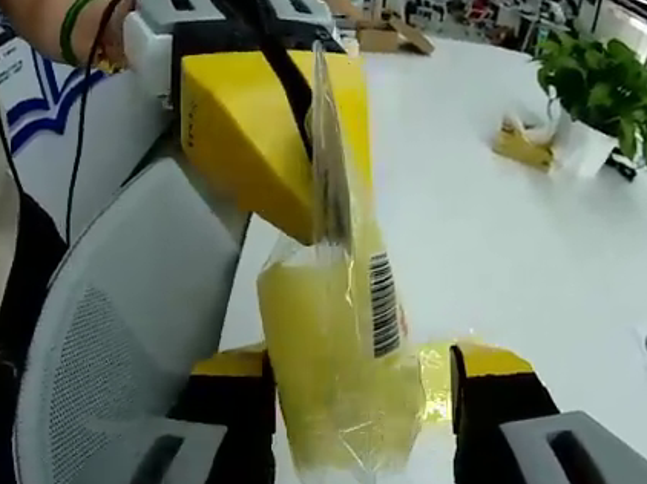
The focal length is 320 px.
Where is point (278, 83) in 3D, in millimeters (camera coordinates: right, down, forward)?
(-11, -35, 66)

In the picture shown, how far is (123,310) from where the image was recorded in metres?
0.28

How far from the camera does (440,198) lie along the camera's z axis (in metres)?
0.51

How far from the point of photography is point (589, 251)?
1.336ft

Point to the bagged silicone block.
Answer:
[328,372]

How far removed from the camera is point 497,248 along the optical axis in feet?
1.41

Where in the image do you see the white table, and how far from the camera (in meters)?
(546, 244), 0.428 meters

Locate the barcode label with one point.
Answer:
(379, 299)

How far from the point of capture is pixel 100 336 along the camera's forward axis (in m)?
0.24

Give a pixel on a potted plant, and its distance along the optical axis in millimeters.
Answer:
(607, 89), 355 millimeters

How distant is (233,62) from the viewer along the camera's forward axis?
0.07 metres

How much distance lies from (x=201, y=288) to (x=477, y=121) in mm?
717

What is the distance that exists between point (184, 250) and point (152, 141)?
2.05m

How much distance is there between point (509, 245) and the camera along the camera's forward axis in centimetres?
43.1

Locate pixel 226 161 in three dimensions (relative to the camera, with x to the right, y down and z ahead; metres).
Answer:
(-0.022, -0.017, 0.067)

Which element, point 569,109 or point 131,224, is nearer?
point 131,224

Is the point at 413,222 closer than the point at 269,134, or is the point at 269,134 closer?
the point at 269,134

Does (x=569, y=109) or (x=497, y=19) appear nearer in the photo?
(x=569, y=109)

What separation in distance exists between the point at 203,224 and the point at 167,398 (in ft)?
0.71

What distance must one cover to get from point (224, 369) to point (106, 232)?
26.3 cm

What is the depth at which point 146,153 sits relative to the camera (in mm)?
1920
